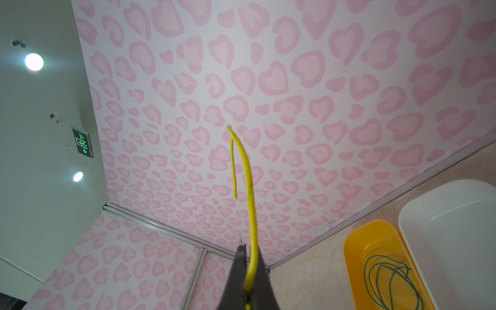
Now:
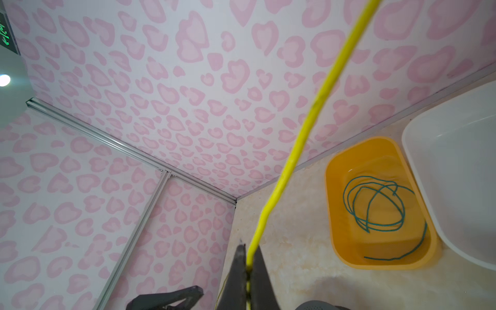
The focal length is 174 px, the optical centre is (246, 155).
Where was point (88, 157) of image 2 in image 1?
[141, 244]
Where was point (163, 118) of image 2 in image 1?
[199, 206]
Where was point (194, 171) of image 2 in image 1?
[227, 245]
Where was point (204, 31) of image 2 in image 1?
[227, 153]
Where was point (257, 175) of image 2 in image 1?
[285, 244]
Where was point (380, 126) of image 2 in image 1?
[385, 200]
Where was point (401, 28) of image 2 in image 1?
[371, 138]
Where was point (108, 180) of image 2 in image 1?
[156, 263]
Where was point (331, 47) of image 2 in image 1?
[321, 153]
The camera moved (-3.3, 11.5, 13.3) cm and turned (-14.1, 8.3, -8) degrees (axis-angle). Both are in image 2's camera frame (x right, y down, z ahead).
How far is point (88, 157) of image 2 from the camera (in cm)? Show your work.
Match in image 1: (141, 244)
Lens distortion: small, but non-square pixels can throw off triangulation
Depth: about 72.6 cm
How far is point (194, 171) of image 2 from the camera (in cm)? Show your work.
Match in image 1: (227, 245)
Lens distortion: small, but non-square pixels can throw off triangulation
Depth: about 88.7 cm
